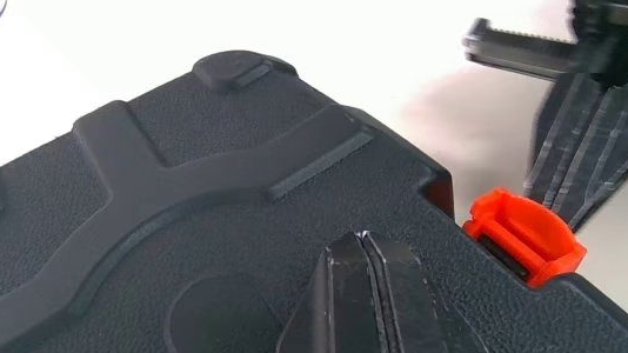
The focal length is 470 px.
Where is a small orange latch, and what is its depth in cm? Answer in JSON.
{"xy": [525, 234], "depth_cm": 10.5}
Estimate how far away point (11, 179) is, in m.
0.136
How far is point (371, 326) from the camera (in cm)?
6.5
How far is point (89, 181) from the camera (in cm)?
13.0
